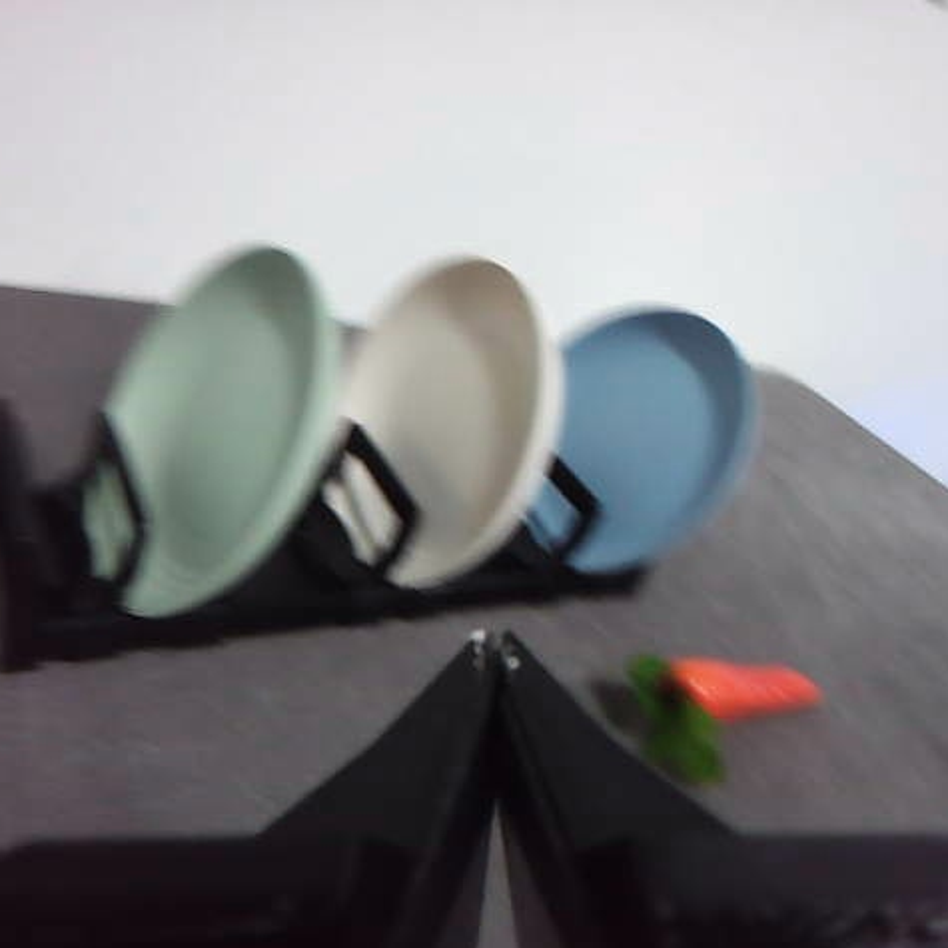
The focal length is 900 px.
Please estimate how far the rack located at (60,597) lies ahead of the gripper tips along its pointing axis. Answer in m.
0.288 metres

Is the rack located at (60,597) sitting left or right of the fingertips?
left

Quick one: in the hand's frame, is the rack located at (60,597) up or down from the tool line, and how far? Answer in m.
down 0.141 metres

